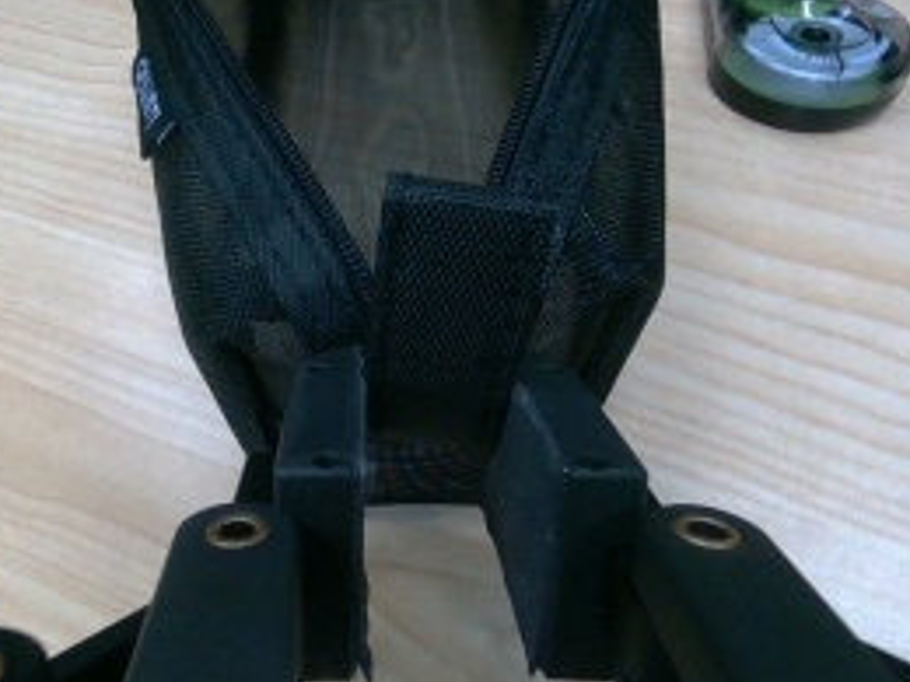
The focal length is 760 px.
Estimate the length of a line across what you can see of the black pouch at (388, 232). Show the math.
Real size ≈ 6.3 cm
Edges: (166, 232), (659, 232)
Size in pixels = 659 − 166 = 493 px
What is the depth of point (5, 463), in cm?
16.3
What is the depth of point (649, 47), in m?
0.102
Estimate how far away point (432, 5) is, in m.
0.238
